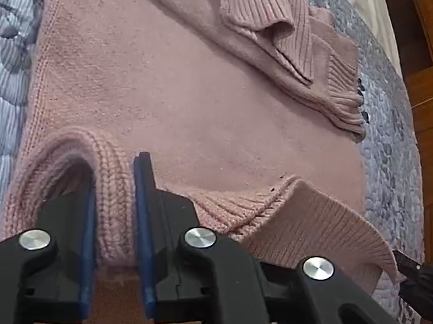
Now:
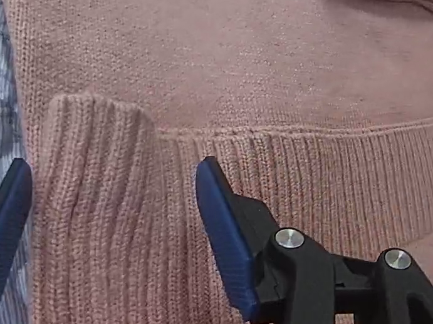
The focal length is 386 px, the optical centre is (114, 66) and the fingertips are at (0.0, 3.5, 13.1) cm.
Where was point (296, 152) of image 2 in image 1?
[200, 167]
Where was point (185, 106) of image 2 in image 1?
[138, 97]
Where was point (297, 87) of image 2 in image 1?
[214, 125]
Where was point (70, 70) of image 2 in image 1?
[77, 37]
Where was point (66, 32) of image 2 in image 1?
[80, 12]
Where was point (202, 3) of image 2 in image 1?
[166, 39]
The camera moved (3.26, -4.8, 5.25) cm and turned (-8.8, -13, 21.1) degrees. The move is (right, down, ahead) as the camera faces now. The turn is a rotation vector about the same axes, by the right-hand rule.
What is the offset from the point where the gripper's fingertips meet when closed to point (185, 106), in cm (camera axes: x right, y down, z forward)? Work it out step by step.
Match in image 1: (138, 97)
Lens distortion: small
Corrected for the turn = (138, 97) rotated by (8.8, 13, -21.1) degrees = (226, 11)
Shift in y = 11 - 106 = -95 px
Pixels from centre = 11 - 66 = -55 px
Depth = (focal length * move down - pixels from centre * move ahead) / shift = (386 * (-4.8) - (-55) * 5.25) / (-95) = (-1852.8 - (-288.75)) / (-95) = -1564.05 / (-95) = 16.5 cm
Right of the camera = (x - centre x) * depth / focal length = (185 - 114) * 16.5 / 386 = 3.0 cm
Down from the camera = (y - centre y) * depth / focal length = (106 - 66) * 16.5 / 386 = 1.7 cm
From the fingertips = (right, down, depth) - fingertips = (3.0, 1.7, 16.5) - (0.0, 3.5, 13.1) = (3.0, -1.8, 3.4) cm
Between the fingers? no
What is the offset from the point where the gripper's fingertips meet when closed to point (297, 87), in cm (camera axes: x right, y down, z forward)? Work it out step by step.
Match in image 1: (214, 125)
Lens distortion: large, but it mostly cancels out here
Corrected for the turn = (214, 125) rotated by (8.8, 13, -21.1) degrees = (318, 9)
Shift in y = 9 - 87 = -78 px
Pixels from centre = 9 - 66 = -57 px
Depth = (focal length * move down - pixels from centre * move ahead) / shift = (386 * (-4.8) - (-57) * 5.25) / (-78) = (-1852.8 - (-299.25)) / (-78) = -1553.55 / (-78) = 19.9 cm
Right of the camera ≈ 10.3 cm
Down from the camera ≈ 1.2 cm
From the fingertips = (right, down, depth) - fingertips = (10.3, 1.2, 19.9) - (0.0, 3.5, 13.1) = (10.3, -2.3, 6.8) cm
Between the fingers? no
